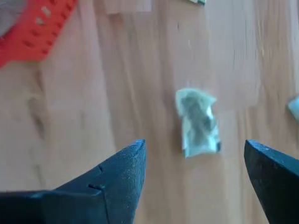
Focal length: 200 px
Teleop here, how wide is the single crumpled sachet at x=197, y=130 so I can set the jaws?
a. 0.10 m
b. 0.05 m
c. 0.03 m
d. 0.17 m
c.
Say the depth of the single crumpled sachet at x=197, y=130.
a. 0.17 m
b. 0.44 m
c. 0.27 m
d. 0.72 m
a.
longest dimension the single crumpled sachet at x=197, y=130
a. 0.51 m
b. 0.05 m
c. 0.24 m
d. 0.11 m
b.
